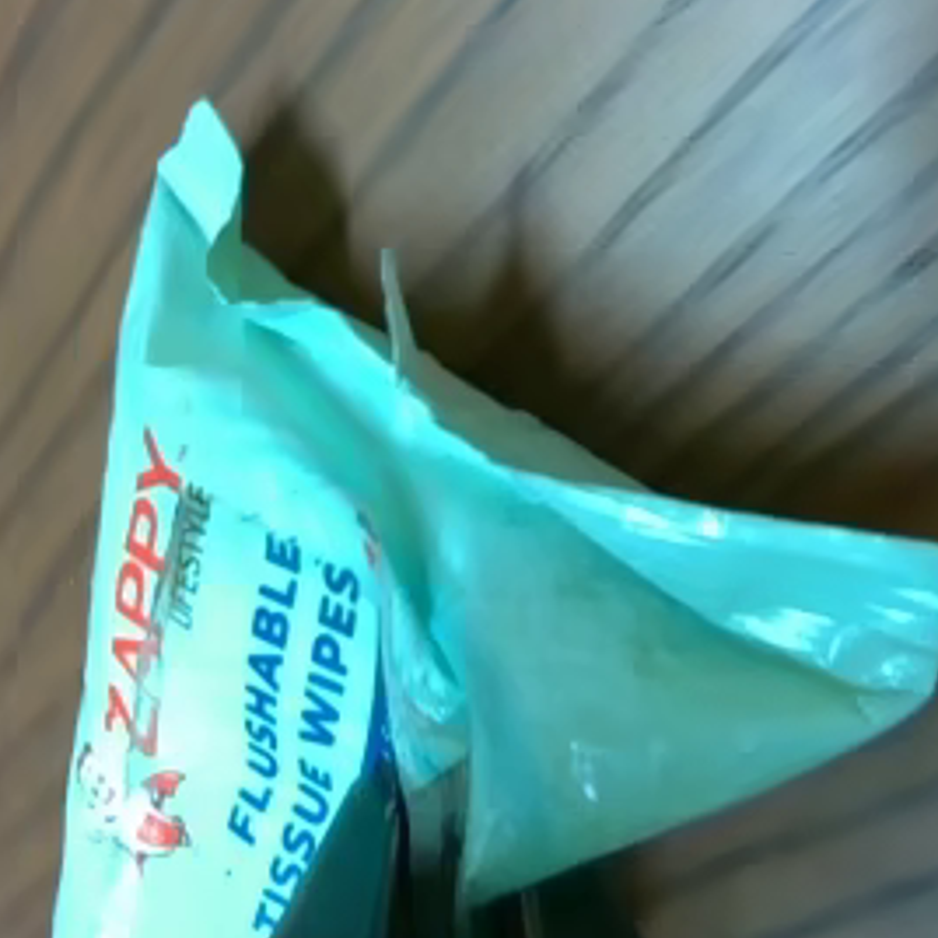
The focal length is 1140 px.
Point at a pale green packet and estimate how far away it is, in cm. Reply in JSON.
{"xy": [642, 645], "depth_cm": 8.3}
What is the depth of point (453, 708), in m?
0.08
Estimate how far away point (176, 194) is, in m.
0.11
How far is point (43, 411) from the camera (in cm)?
13.8
